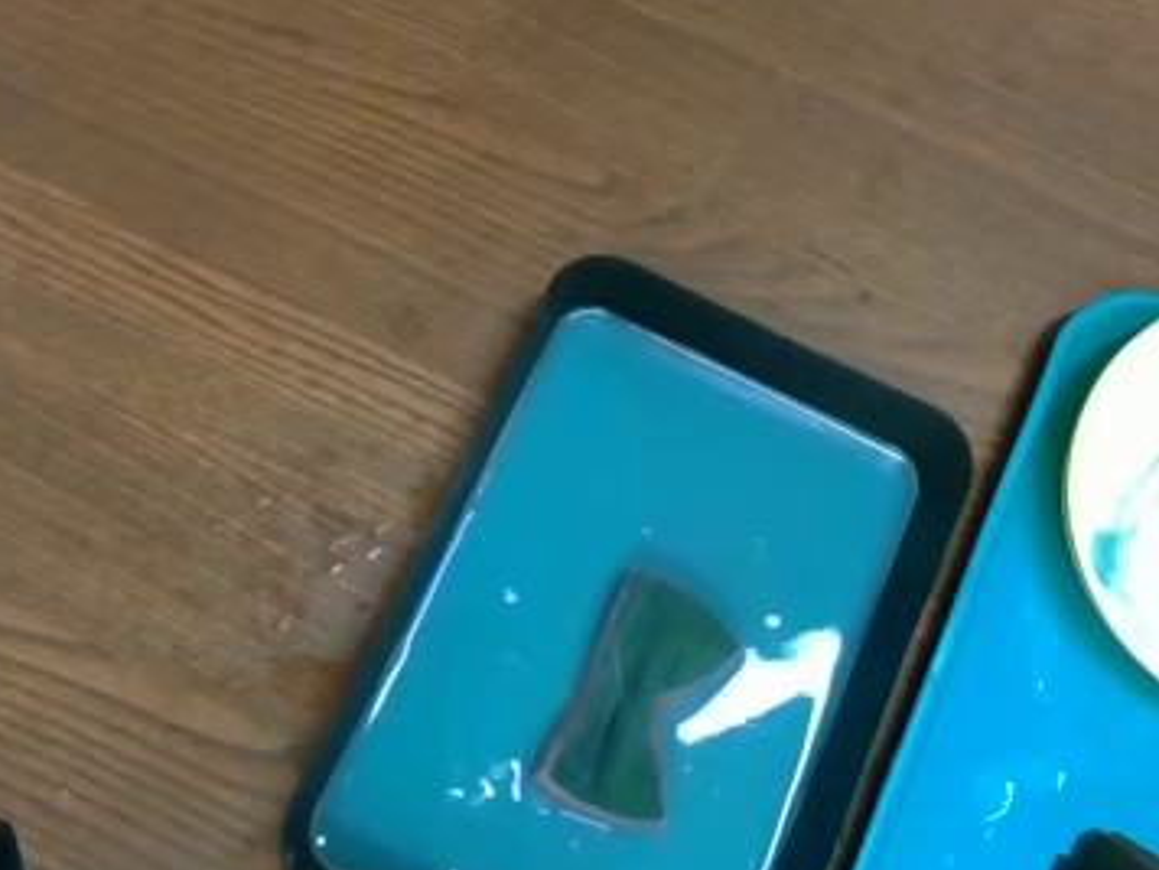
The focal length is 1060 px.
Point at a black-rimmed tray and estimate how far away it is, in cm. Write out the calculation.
Position in the image: (473, 731)
Edge pixels: (420, 557), (864, 767)
Apparent size = sqrt((864 - 420)^2 + (767 - 557)^2) = 491 px
True size ≈ 19.7 cm
Distance = focal length * true size / apparent size = 1060 * 19.7 / 491 = 42.5 cm
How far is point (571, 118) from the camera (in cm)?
48.6
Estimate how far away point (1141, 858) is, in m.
0.085
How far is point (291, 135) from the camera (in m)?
0.470
